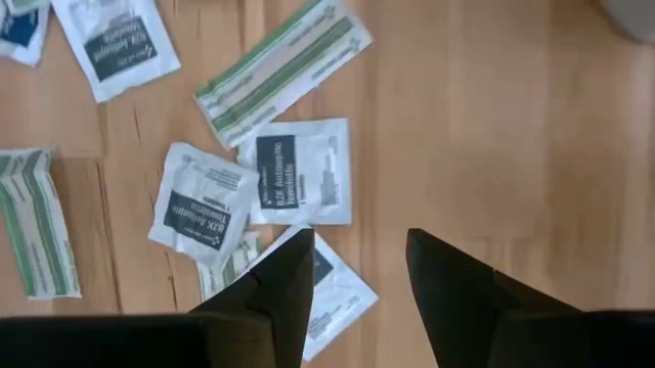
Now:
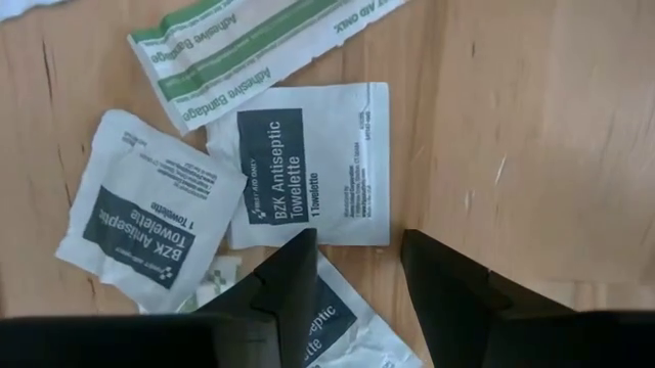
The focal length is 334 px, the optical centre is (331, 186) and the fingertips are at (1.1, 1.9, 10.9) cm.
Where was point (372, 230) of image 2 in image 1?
[340, 213]
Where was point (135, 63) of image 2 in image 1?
[197, 110]
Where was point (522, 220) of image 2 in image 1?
[442, 198]
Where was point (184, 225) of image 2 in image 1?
[224, 208]
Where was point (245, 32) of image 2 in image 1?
[258, 84]
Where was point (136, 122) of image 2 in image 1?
[190, 148]
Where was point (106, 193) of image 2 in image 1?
[175, 194]
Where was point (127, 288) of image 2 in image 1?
[192, 253]
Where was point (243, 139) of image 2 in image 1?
[258, 153]
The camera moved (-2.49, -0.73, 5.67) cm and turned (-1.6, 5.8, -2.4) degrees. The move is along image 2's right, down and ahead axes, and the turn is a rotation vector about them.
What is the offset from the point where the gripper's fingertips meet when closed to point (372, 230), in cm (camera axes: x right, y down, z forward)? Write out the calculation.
Same point in image 1: (340, 213)
Lens distortion: small
Corrected for the turn = (340, 213) rotated by (1.6, -5.8, 2.4) degrees = (305, 203)
Parallax in x = 305 - 372 = -67 px
Pixels from centre = 305 - 331 = -26 px
Depth = (focal length * move right - pixels from centre * move ahead) / parallax = (334 * (-2.49) - (-26) * 5.67) / (-67) = (-831.66 - (-147.42)) / (-67) = -684.24 / (-67) = 10.2 cm
Right of the camera = (x - centre x) * depth / focal length = (372 - 331) * 10.2 / 334 = 1.3 cm
Down from the camera = (y - centre y) * depth / focal length = (230 - 186) * 10.2 / 334 = 1.3 cm
From the fingertips = (right, down, depth) - fingertips = (1.3, 1.3, 10.2) - (1.1, 1.9, 10.9) = (0.2, -0.6, -0.7) cm
Between the fingers? yes
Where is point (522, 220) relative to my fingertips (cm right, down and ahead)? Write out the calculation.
Same point in image 1: (442, 198)
Lens distortion: small
Corrected for the turn = (442, 198) rotated by (1.6, -5.8, 2.4) degrees = (405, 192)
Parallax in x = 405 - 522 = -117 px
Pixels from centre = 405 - 331 = 74 px
Depth = (focal length * move right - pixels from centre * move ahead) / parallax = (334 * (-2.49) - 74 * 5.67) / (-117) = (-831.66 - 419.58) / (-117) = -1251.24 / (-117) = 10.7 cm
Right of the camera = (x - centre x) * depth / focal length = (522 - 331) * 10.7 / 334 = 6.1 cm
Down from the camera = (y - centre y) * depth / focal length = (220 - 186) * 10.7 / 334 = 1.1 cm
From the fingertips = (right, down, depth) - fingertips = (6.1, 1.1, 10.7) - (1.1, 1.9, 10.9) = (5.0, -0.8, -0.2) cm
Between the fingers? no
